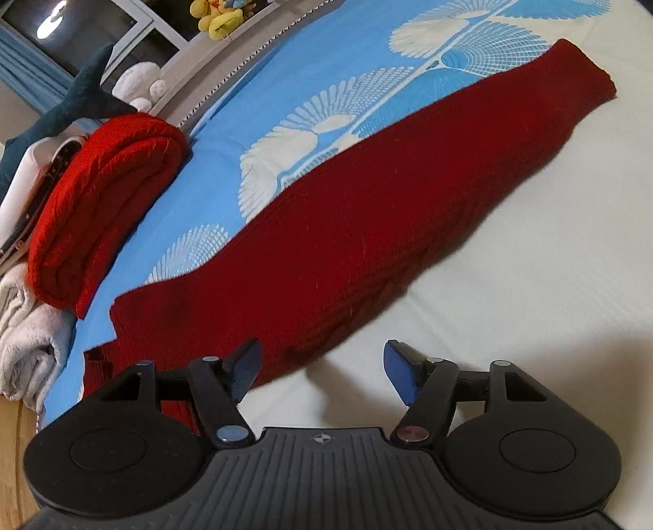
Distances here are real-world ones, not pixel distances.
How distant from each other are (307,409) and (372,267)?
0.308 feet

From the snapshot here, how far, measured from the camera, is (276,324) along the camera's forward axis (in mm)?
194

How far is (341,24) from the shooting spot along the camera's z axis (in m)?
0.563

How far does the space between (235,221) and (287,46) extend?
71.2 centimetres

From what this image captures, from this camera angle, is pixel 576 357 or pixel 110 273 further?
pixel 110 273

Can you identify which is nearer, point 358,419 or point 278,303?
point 358,419

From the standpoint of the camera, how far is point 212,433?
0.188 ft

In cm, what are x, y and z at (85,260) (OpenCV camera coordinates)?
(-62.1, -3.7, 62.6)

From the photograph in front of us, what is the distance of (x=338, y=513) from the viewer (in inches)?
1.46

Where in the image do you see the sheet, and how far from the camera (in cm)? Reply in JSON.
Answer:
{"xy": [509, 285], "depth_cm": 13.8}

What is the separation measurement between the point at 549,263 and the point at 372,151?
0.148 metres

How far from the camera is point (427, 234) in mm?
165

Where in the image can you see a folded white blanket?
[29,347]

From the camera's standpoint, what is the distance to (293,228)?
22.6 cm

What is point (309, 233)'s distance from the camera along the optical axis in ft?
0.703

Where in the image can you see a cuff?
[583,69]

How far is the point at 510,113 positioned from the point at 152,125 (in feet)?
2.378

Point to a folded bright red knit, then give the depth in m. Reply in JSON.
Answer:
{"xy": [102, 203], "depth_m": 0.574}

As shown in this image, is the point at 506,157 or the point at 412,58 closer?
the point at 506,157

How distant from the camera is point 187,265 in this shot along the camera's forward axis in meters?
0.379

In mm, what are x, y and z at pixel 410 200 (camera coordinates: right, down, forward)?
(53, -44, 175)
